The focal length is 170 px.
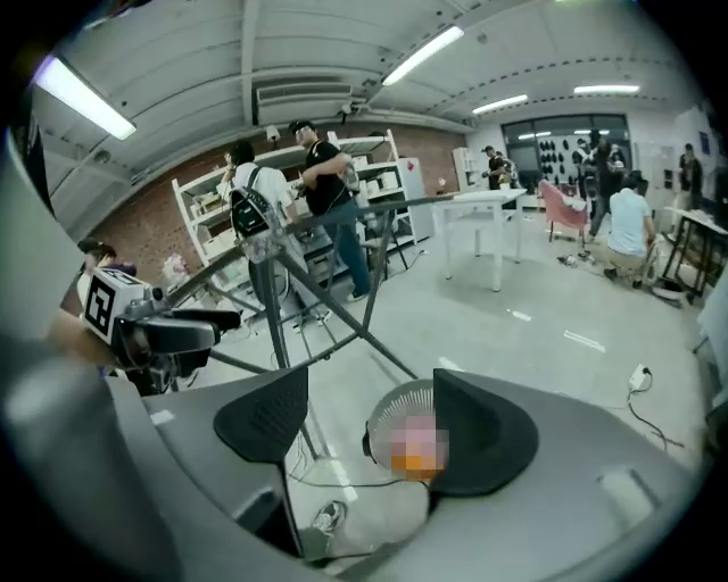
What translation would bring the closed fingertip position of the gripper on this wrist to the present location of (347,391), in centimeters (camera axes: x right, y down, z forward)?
(-9.9, 55.7, 80.3)

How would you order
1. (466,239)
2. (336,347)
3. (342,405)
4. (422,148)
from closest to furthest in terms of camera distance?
(336,347) < (342,405) < (466,239) < (422,148)

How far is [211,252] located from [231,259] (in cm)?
198.7

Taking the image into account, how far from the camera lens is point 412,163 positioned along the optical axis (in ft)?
8.290

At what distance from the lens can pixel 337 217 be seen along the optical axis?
14.83 inches

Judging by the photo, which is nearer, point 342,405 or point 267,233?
point 267,233

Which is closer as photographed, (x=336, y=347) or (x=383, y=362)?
(x=336, y=347)

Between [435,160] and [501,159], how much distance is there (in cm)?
158.0

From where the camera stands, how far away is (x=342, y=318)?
45.3 cm

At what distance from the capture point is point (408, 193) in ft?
8.614

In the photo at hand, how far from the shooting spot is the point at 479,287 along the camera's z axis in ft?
4.572

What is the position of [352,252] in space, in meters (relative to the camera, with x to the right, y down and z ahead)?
(-0.132, -0.335, 1.633)

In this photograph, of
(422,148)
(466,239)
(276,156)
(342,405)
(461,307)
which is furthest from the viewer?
(422,148)

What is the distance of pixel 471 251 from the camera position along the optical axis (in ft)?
6.874

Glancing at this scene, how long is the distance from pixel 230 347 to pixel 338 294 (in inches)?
57.36

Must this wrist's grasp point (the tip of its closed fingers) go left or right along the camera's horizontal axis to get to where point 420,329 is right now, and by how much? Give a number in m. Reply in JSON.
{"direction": "right", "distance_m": 0.405}

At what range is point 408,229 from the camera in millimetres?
2919

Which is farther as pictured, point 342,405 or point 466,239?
point 466,239

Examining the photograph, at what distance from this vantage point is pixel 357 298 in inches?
72.96

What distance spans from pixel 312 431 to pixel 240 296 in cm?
178.3

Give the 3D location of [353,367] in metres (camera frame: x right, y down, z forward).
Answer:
(-0.082, 0.527, 1.061)

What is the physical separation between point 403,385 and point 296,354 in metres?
1.046

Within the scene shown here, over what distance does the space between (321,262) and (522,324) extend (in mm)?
2108

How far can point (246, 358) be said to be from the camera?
1.411 metres

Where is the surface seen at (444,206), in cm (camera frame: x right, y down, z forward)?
(67.3, -69.7, 131.6)

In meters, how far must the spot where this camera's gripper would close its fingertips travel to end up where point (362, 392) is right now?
0.946

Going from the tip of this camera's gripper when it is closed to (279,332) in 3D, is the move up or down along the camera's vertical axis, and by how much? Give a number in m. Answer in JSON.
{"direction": "down", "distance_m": 0.056}
